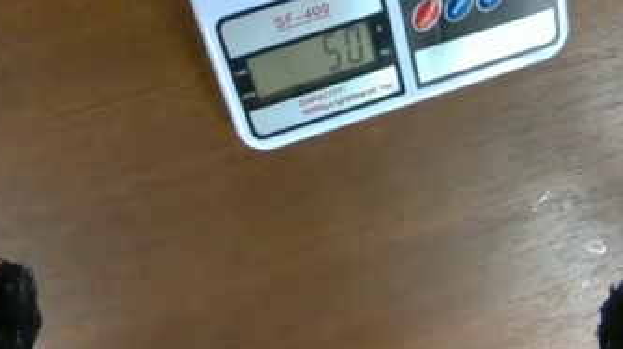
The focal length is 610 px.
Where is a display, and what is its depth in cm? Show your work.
Position in the image: (331, 54)
Edge pixels: (253, 78), (370, 41)
Size in pixels = √((370 − 253)² + (78 − 41)²) = 123 px
True size ≈ 5.0 cm
Distance from the camera = focal length × true size ÷ size in pixels = 610 × 5.0 ÷ 123 = 24.8 cm
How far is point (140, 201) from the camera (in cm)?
27.2
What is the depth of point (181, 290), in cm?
28.7
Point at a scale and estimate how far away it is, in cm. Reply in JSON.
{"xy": [369, 10], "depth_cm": 24.6}
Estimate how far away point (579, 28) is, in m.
0.29
